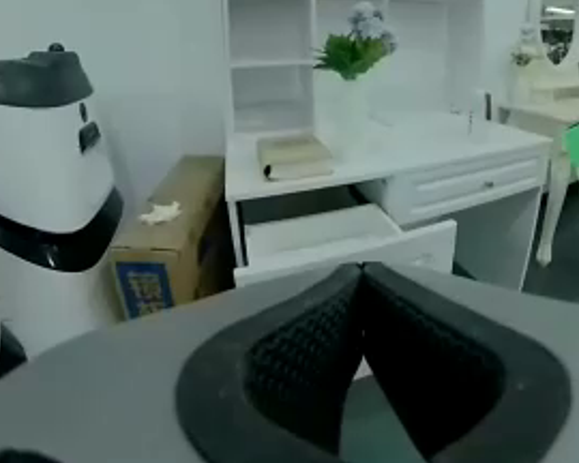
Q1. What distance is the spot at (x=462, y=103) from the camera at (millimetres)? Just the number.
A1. 1193

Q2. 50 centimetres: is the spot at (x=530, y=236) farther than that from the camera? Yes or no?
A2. yes

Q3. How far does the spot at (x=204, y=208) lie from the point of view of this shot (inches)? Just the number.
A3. 33.7

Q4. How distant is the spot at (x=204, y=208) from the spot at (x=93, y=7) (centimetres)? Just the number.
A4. 84.3

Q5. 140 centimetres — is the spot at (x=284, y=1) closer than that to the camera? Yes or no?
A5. yes

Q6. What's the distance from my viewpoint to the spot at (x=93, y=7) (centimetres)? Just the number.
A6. 90.1

